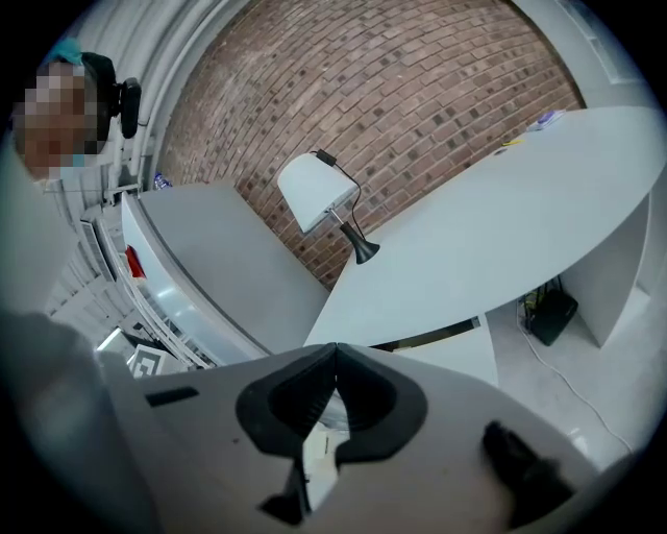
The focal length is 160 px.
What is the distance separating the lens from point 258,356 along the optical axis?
1.473 feet

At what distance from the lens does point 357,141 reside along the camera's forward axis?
1.933 ft

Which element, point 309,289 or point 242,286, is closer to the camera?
point 242,286

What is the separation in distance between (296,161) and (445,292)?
46.2 cm

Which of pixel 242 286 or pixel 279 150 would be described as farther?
pixel 279 150

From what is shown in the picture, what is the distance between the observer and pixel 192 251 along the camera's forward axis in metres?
0.440

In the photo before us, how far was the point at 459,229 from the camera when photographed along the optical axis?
0.279 m

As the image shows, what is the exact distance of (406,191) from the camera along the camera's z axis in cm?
64.4

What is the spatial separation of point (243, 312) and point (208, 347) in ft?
1.076

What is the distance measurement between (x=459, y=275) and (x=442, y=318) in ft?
0.256

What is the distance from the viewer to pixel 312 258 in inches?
36.93

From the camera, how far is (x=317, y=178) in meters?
0.383

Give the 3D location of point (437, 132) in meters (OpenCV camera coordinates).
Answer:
(0.434, -0.574, 0.485)

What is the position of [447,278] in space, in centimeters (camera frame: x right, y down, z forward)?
(17.5, 1.9, 21.7)

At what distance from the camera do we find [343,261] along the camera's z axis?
897 mm

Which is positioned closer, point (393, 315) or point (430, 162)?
point (393, 315)

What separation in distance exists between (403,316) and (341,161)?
27.82 inches

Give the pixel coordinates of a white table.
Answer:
(490, 225)
